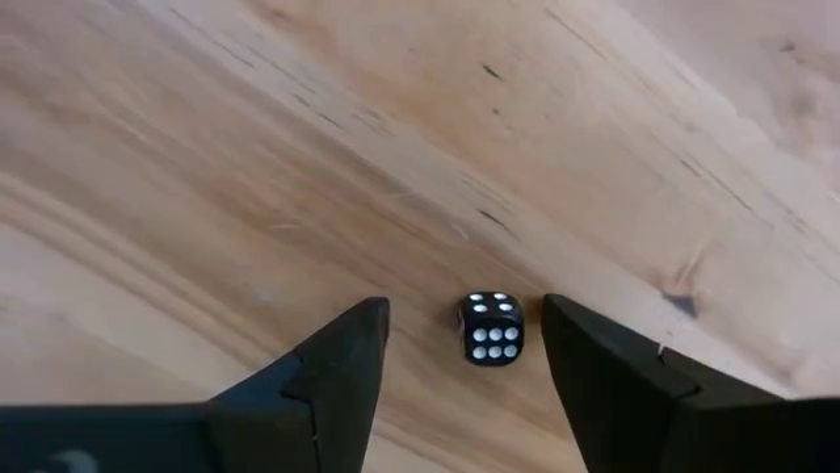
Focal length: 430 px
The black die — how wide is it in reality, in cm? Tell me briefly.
Looks like 1.5cm.
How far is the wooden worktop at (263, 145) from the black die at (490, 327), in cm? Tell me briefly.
Close to 6.7cm.
